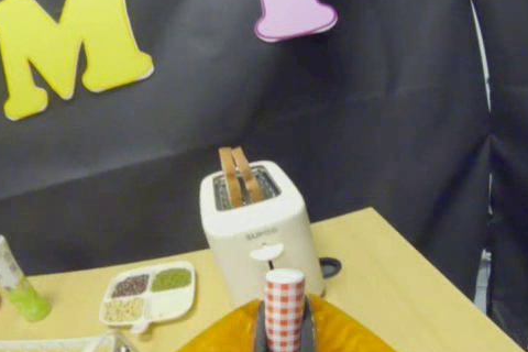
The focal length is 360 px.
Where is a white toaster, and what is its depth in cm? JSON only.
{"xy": [262, 226], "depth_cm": 37.6}
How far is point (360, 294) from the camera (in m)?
0.442
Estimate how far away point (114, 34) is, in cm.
58.7
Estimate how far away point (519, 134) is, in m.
0.685
